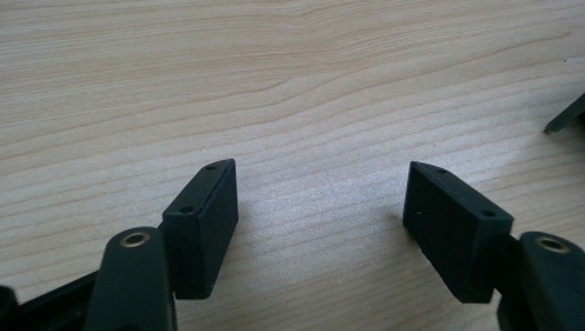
> whats closer to the camera the surface at 39,115 or the surface at 306,240
Format: JSON
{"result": "surface at 306,240"}
> Depth of the surface at 371,309 from the viewer? (Unit: cm) Format: JSON
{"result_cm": 9.6}
> Estimate the distance between the camera and the surface at 333,68. (Unit: cm) Format: JSON
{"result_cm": 14.8}
> Estimate the distance that separates the surface at 371,309 and the surface at 333,68. (Unit: cm) Format: JSON
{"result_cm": 10.8}
> Which is closer to the camera if you compare the surface at 86,159 and the surface at 476,251? Format: JSON
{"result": "surface at 476,251"}
